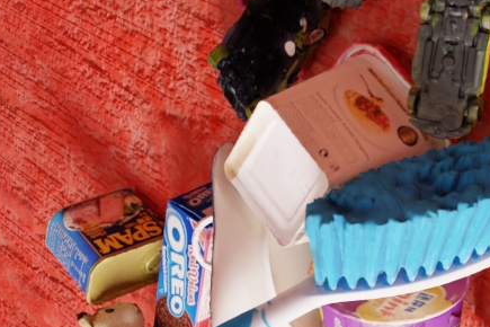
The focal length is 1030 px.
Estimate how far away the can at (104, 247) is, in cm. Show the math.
Edge pixels: (60, 263), (162, 223)
Real span ≈ 10.3 cm
Span in the image = √((162 - 60)² + (263 - 223)²) = 110 px
Depth = focal length × real span / span in the image = 1030 × 10.3 / 110 = 96.4 cm
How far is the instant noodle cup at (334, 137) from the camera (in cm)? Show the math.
Edge pixels: (240, 195), (407, 83)
Real span ≈ 13.9 cm
Span in the image = √((407 - 240)² + (195 - 83)²) = 201 px
Depth = focal length × real span / span in the image = 1030 × 13.9 / 201 = 71.2 cm
